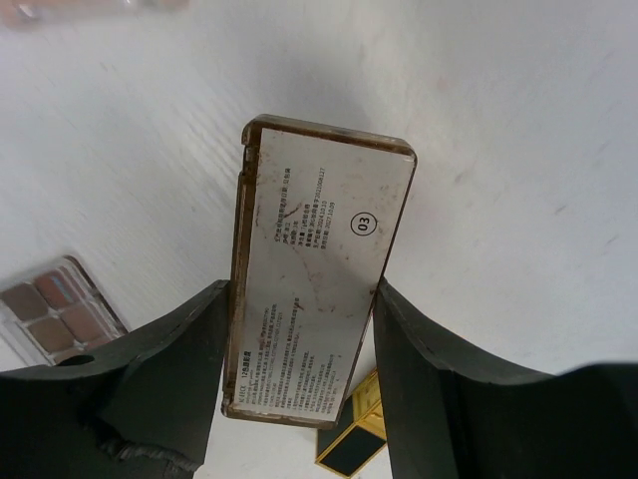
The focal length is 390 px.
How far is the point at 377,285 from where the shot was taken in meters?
0.134

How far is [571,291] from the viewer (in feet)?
0.604

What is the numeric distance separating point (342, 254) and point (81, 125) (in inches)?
4.78

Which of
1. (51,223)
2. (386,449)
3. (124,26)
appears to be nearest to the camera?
(124,26)

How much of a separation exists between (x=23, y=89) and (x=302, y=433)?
215 mm

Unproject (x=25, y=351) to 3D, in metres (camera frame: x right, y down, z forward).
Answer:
(-0.157, 0.057, 0.206)

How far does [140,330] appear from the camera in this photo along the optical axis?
0.095m

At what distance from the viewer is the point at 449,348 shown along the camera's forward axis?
8.4 centimetres

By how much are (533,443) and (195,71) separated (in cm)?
15.6

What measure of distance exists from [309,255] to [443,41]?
0.309 feet

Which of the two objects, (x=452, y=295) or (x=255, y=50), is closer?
(x=255, y=50)

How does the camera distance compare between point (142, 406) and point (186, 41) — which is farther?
point (186, 41)

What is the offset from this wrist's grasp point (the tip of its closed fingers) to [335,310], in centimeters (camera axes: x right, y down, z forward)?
(1.2, 0.7, -1.1)

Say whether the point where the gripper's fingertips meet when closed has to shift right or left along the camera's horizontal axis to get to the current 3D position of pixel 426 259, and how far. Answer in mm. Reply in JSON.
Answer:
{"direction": "right", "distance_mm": 55}

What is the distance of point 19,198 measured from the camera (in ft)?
0.565

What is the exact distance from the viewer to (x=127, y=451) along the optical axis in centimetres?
6.9

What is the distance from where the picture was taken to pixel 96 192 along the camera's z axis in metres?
0.170

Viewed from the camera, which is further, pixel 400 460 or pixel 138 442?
pixel 400 460

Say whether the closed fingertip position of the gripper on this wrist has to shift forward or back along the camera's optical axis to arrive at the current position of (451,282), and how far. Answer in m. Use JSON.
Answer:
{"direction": "forward", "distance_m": 0.035}

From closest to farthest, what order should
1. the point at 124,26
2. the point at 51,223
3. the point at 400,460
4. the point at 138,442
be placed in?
the point at 138,442, the point at 400,460, the point at 124,26, the point at 51,223

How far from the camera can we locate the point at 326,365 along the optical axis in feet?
0.492

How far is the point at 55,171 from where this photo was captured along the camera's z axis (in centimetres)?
16.7

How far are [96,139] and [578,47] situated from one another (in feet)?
0.629

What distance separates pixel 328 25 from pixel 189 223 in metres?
0.099

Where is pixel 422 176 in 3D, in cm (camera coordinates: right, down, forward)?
(4.3, -2.9, 16.4)

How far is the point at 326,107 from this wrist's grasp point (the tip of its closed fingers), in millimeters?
72

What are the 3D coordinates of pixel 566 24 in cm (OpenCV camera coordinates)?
(9.0, -8.0, 14.0)
